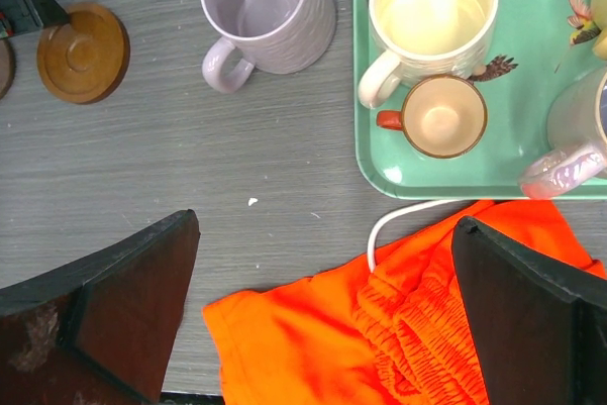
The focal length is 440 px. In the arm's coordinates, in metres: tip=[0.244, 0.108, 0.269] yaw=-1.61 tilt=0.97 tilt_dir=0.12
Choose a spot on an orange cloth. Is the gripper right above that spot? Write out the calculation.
Orange cloth: pixel (352, 337)
Spot straight below the gripper: (389, 211)
Offset right in the picture ≈ -0.032 m
Offset up in the picture ≈ -0.111 m
Picture right, in the arm's axes = (cos(yaw), sin(yaw)) = (cos(-1.61), sin(-1.61)) = (-0.039, -0.999)
Picture up, in the arm's axes = (-sin(yaw), cos(yaw)) = (0.999, -0.039)
Move = offset right × picture right + offset up × picture up = -0.032 × (-0.039, -0.999) + (-0.111) × (0.999, -0.039) = (-0.110, 0.036) m
Target = tip + move = (0.244, 0.108) + (-0.110, 0.036) = (0.134, 0.144) m
Distance to move = √((-0.110)² + 0.036²) = 0.116 m
Lined up (within 0.02 m)? 0.116 ≥ 0.02, so no
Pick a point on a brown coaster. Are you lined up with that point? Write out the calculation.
Brown coaster: pixel (85, 48)
Spot straight below the gripper: (389, 211)
Offset right in the picture ≈ -0.323 m
Offset up in the picture ≈ 0.173 m
Picture right, in the arm's axes = (cos(yaw), sin(yaw)) = (cos(-1.61), sin(-1.61)) = (-0.039, -0.999)
Picture up, in the arm's axes = (-sin(yaw), cos(yaw)) = (0.999, -0.039)
Move = offset right × picture right + offset up × picture up = -0.323 × (-0.039, -0.999) + 0.173 × (0.999, -0.039) = (0.185, 0.316) m
Target = tip + move = (0.244, 0.108) + (0.185, 0.316) = (0.429, 0.424) m
Distance to move = √(0.185² + 0.316²) = 0.366 m
Lined up (within 0.02 m)? 0.366 ≥ 0.02, so no
